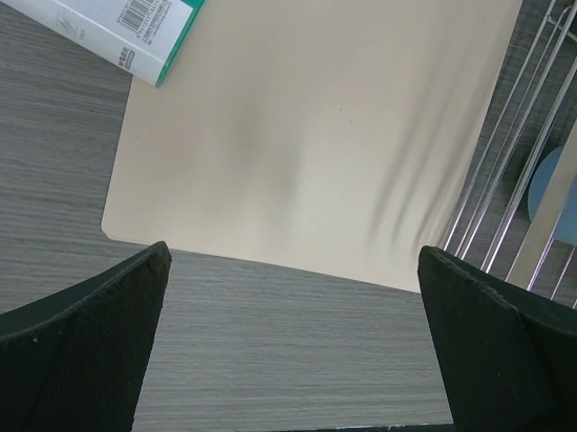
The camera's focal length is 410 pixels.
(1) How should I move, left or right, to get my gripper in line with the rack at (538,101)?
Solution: Hmm, right.
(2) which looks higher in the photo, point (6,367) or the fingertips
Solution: In the photo, the fingertips appear higher than point (6,367).
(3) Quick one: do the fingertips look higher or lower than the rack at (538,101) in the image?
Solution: The fingertips are lower in the image.
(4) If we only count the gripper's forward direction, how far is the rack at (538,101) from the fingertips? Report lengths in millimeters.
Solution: 192 millimeters from the fingertips.
